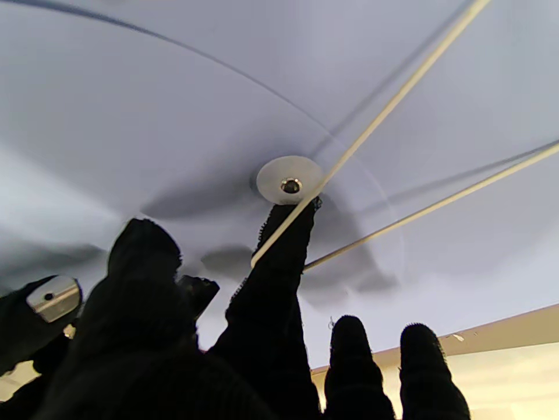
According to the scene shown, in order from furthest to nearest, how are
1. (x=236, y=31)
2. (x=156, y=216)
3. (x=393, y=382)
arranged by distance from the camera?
1. (x=393, y=382)
2. (x=156, y=216)
3. (x=236, y=31)

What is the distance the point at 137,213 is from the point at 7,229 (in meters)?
0.055

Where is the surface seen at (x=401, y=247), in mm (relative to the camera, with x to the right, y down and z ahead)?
(64, 19, 162)

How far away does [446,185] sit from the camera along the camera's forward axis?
0.126m

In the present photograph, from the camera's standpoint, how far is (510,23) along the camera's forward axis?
78 mm

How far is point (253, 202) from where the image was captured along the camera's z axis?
0.134 m

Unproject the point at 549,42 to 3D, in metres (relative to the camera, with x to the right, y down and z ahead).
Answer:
(0.073, -0.045, 0.082)

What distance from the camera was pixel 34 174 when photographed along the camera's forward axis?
0.373ft

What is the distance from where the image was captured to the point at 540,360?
342mm

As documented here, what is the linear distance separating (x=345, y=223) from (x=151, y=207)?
0.084m

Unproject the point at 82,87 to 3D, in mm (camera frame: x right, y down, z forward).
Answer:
(-56, -35, 94)

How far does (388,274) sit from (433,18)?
137 millimetres

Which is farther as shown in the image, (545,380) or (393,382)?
(393,382)

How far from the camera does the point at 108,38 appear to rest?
0.083 m

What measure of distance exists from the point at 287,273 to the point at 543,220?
13.5 cm

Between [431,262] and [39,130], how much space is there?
7.32 inches

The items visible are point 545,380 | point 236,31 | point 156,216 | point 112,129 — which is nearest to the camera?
point 236,31

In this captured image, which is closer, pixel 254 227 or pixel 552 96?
pixel 552 96

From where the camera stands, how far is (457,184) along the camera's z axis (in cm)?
12.6

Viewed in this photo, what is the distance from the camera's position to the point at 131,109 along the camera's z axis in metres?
0.100

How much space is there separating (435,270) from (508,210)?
5.7 centimetres

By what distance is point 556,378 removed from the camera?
1.082 ft

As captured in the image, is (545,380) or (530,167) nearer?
(530,167)
